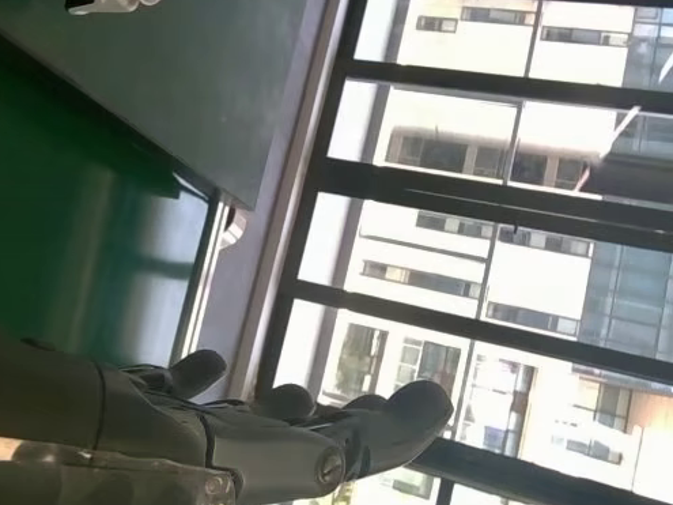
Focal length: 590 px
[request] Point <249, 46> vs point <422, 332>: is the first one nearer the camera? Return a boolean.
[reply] true
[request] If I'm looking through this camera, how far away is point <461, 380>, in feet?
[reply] 7.4 feet
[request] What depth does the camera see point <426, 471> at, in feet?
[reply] 7.1 feet
